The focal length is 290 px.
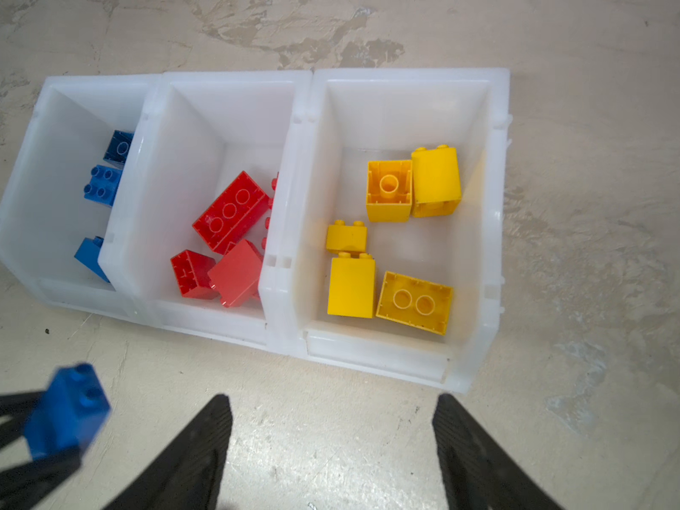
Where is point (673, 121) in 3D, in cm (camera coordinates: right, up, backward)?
(25.2, 9.5, -22.2)

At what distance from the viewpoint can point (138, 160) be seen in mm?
203

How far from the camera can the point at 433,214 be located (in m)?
0.232

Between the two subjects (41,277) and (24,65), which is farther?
(24,65)

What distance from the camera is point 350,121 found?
219 mm

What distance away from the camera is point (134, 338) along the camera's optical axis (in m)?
0.266

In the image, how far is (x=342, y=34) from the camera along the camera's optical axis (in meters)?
0.291

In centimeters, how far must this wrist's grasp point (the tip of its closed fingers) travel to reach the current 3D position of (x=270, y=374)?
16.1

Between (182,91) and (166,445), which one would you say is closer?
(182,91)

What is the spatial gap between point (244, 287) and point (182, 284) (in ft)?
0.160

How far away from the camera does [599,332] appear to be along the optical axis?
8.05 inches

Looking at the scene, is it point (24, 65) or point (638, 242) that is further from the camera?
point (24, 65)

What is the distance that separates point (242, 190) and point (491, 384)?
0.241 metres

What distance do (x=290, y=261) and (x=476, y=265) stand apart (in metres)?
0.105

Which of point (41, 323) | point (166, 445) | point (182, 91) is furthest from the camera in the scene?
point (41, 323)

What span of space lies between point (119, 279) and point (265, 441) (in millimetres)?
159

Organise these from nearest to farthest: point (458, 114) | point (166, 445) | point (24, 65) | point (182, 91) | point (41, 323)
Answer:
point (458, 114), point (182, 91), point (166, 445), point (41, 323), point (24, 65)

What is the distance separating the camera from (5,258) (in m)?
0.223

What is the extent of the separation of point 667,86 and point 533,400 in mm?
249

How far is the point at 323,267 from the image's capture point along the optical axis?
9.16 inches

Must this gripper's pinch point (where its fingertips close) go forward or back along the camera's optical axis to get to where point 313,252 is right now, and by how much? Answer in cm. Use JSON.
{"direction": "forward", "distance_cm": 10.4}

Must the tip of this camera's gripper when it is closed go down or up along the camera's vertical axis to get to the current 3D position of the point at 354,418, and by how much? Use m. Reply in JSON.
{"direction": "down", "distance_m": 0.068}

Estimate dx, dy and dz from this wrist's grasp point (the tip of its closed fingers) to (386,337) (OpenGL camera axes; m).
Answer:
(0.034, -0.002, -0.098)

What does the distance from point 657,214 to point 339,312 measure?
238mm

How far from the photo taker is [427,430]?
21.3cm

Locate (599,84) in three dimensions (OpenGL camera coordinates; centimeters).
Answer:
(21.0, 13.0, -23.6)

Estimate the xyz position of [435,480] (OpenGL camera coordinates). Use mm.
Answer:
(67, -149, -206)
